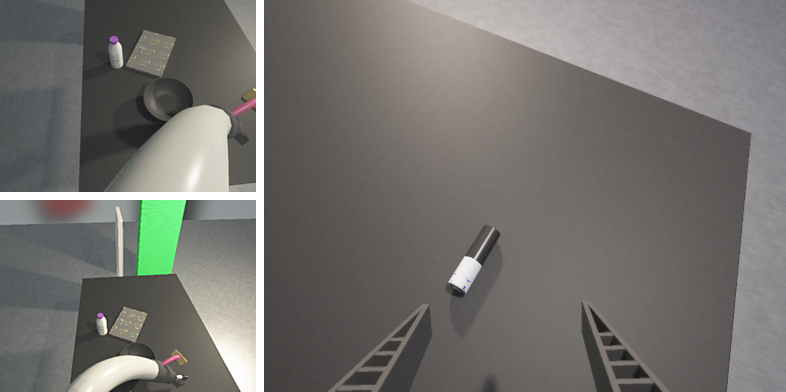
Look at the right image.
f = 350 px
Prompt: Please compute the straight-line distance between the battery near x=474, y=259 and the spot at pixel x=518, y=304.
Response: approximately 4 cm

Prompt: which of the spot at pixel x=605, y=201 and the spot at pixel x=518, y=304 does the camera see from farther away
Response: the spot at pixel x=605, y=201

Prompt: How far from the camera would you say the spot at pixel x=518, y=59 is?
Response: approximately 37 cm

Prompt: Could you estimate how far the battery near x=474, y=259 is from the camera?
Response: approximately 24 cm

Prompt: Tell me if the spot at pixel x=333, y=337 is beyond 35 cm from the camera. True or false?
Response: false

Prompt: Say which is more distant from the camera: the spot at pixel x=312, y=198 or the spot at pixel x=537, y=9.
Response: the spot at pixel x=537, y=9

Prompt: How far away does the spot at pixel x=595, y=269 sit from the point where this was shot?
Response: approximately 26 cm

